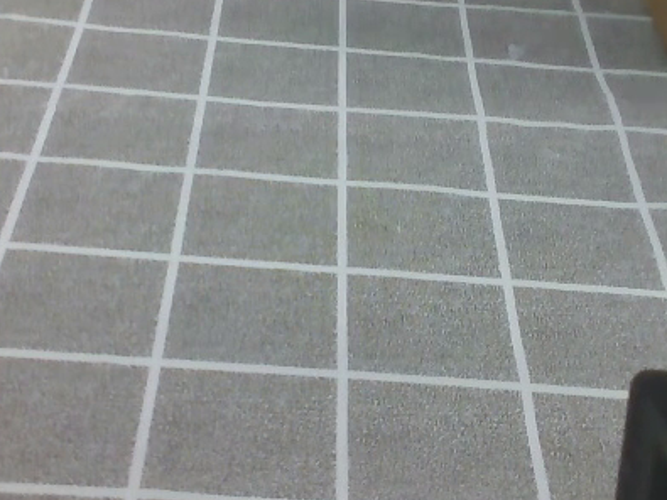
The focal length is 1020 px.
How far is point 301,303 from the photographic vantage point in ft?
0.939

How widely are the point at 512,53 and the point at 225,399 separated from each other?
0.199 m

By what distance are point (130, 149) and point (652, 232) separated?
167 millimetres

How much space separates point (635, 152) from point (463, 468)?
15.1 centimetres

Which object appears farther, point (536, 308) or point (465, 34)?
point (465, 34)

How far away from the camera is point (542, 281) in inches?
11.90

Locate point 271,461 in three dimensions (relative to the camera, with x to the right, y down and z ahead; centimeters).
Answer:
(-1.5, 5.1, 24.7)

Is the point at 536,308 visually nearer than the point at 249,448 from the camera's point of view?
No

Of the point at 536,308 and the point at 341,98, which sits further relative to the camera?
the point at 341,98

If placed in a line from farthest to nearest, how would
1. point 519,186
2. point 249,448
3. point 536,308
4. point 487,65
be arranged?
1. point 487,65
2. point 519,186
3. point 536,308
4. point 249,448

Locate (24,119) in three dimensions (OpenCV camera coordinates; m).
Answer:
(-0.101, -0.043, 0.334)

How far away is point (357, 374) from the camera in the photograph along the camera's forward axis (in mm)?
269

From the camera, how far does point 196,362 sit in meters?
0.267

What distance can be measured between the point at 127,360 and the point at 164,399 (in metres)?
0.016

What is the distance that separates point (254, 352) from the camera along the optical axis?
10.70 inches

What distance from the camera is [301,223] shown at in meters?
0.310

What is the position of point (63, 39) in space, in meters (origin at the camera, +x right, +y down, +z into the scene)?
(-0.098, -0.076, 0.371)

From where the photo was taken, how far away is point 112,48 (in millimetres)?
369

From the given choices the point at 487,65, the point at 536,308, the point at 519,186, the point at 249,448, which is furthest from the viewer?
the point at 487,65

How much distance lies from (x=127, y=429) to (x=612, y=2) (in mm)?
284

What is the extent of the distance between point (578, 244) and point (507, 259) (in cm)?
2.5

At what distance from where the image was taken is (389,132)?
34.8 cm

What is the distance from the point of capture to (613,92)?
37.8 centimetres
